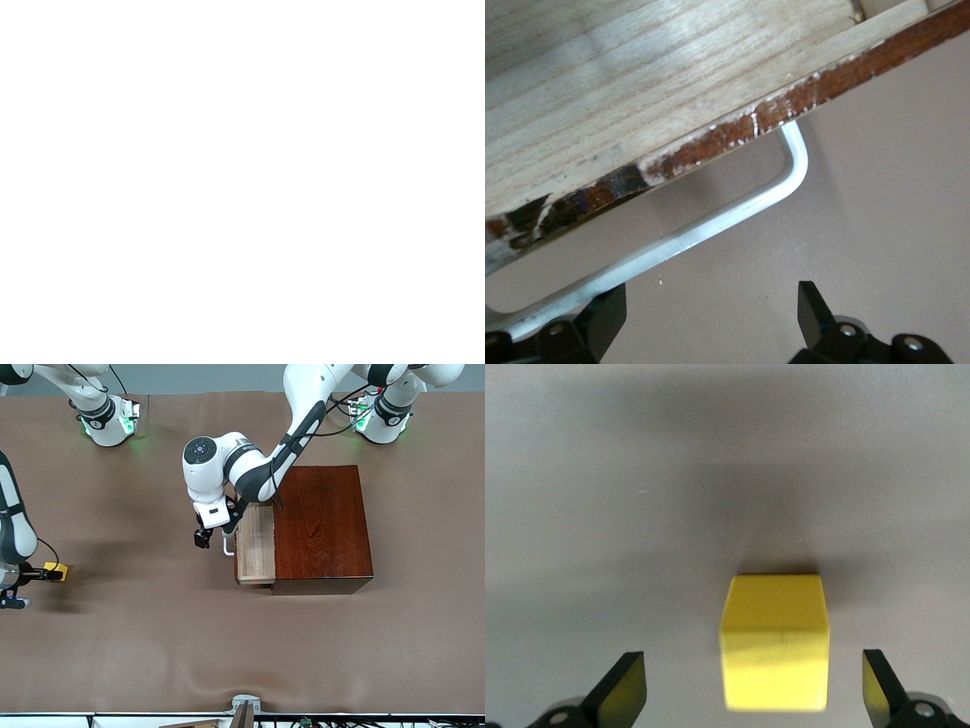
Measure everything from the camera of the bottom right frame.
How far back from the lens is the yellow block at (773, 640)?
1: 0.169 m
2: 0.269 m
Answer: 1
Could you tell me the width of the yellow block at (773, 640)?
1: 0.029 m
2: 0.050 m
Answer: 2
